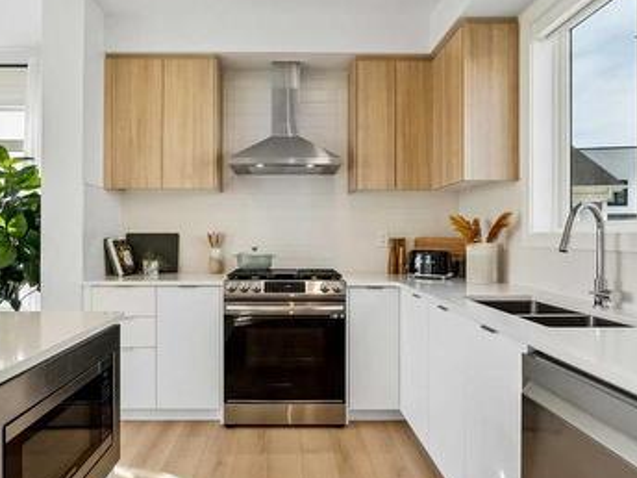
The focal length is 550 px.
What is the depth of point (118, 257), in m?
3.715
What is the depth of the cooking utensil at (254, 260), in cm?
375.2
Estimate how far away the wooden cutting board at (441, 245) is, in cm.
384.2
